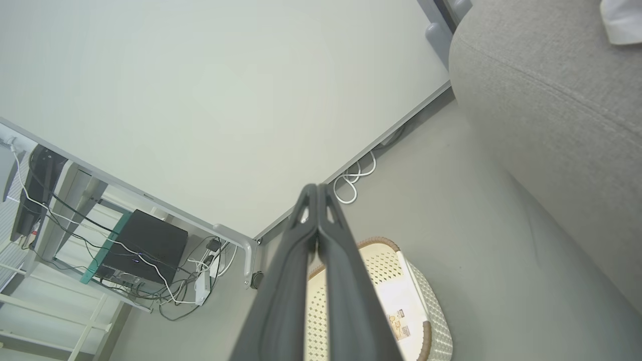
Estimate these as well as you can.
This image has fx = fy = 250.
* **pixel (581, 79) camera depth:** 17 cm
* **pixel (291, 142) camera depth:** 76 cm
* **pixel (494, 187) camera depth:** 52 cm
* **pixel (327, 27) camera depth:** 57 cm
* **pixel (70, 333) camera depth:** 198 cm
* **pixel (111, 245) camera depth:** 153 cm
